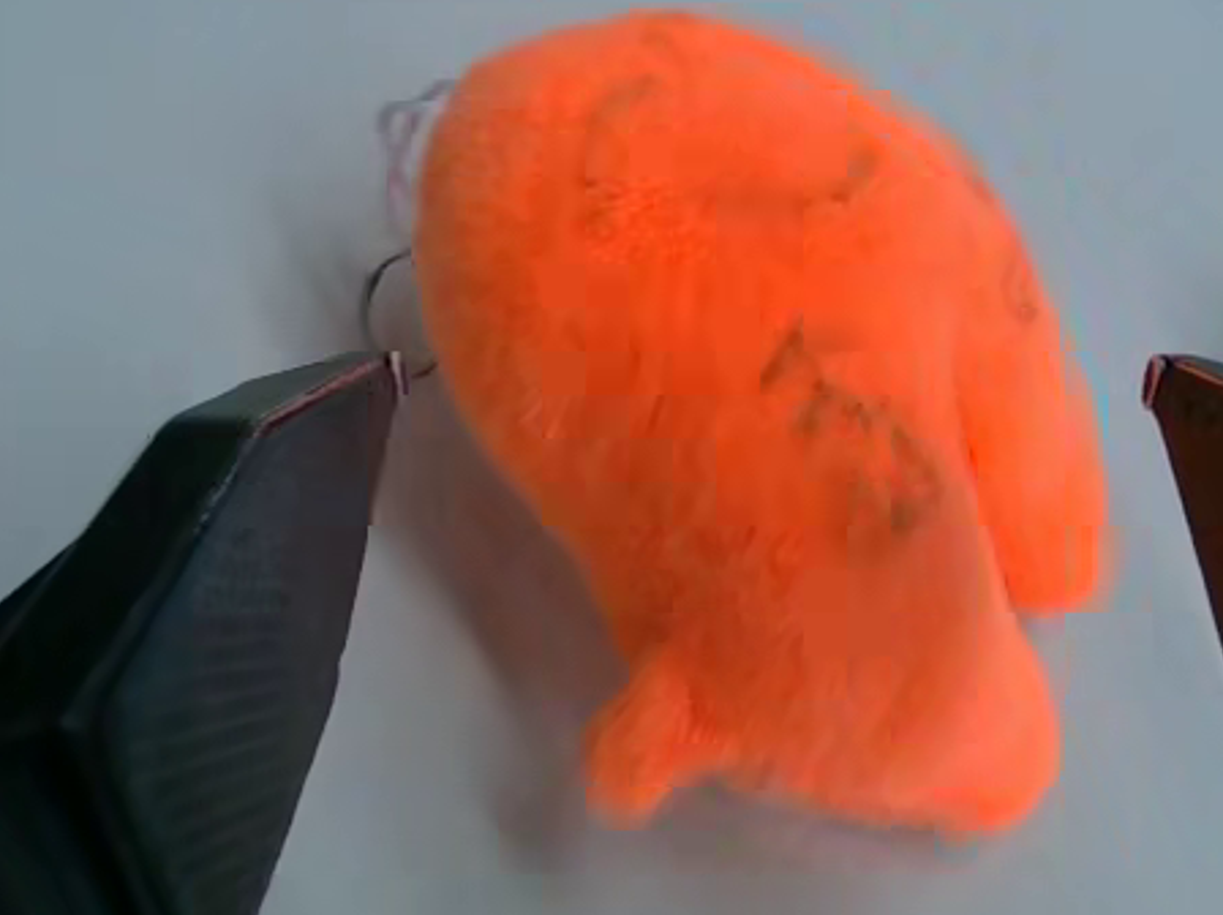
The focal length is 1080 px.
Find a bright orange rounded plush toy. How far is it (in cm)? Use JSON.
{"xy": [772, 502], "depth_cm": 10.6}
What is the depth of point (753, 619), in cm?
10.5
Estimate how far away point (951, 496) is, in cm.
10.9
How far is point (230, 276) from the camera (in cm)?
15.1
